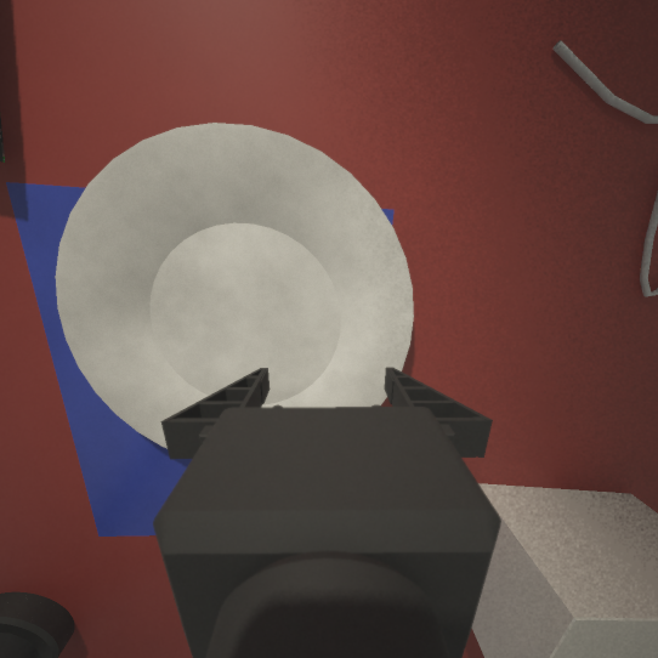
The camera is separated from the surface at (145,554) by 238 mm.
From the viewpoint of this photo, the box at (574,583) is 165 mm away.
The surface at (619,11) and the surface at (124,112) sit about 288 mm from each other.
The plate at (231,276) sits 171 mm from the camera.
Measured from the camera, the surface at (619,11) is 148 mm away.
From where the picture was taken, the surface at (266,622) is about 36 mm away.
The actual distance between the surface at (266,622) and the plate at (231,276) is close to 165 mm.
